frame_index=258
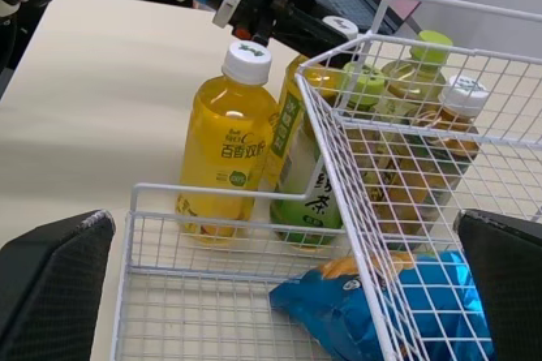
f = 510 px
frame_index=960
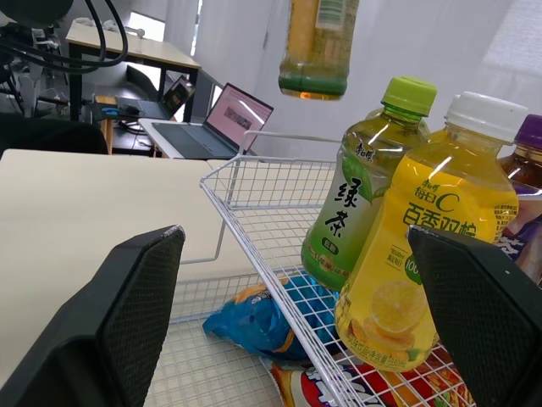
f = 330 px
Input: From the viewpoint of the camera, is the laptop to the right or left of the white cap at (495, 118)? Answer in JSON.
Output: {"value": "left"}
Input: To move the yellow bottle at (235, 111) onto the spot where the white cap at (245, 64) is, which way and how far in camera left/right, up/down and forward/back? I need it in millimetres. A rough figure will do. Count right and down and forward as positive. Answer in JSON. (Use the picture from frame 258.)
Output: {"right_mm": 7, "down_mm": -26, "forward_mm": -16}
